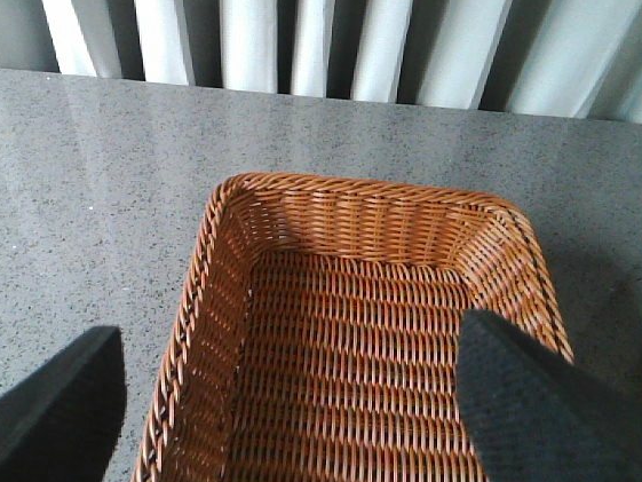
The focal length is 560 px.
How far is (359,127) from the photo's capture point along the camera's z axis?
60.4 centimetres

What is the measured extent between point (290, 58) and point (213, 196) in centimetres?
26.8

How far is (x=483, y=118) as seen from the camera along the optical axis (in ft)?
2.084

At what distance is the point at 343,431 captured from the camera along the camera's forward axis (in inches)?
14.45

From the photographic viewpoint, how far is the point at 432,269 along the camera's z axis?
0.460 meters

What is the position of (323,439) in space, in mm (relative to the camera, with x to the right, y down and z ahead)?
(1, 124, 362)

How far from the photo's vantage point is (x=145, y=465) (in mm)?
292

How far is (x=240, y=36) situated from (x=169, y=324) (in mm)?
331

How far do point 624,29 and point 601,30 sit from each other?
0.022 m

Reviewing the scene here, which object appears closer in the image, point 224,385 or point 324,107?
point 224,385

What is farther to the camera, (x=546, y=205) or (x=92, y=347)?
(x=546, y=205)

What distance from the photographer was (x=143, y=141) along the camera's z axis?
0.559 metres

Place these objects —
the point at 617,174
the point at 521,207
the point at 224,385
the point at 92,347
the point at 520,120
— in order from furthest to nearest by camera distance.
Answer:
the point at 520,120 > the point at 617,174 > the point at 521,207 > the point at 224,385 > the point at 92,347

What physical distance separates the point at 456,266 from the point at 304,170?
0.179m

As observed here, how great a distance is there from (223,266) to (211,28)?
33.3 cm

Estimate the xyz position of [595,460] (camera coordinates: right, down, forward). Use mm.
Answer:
(33, 26, 70)

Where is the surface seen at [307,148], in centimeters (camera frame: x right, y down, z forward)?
(-1.4, -9.6, 57.5)

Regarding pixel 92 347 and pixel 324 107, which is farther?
pixel 324 107

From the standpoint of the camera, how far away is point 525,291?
0.397 meters

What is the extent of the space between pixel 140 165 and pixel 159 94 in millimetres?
120

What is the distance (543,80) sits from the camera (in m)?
0.621

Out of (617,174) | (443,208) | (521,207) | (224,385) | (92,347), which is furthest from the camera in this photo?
(617,174)

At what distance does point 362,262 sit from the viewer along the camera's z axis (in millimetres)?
462
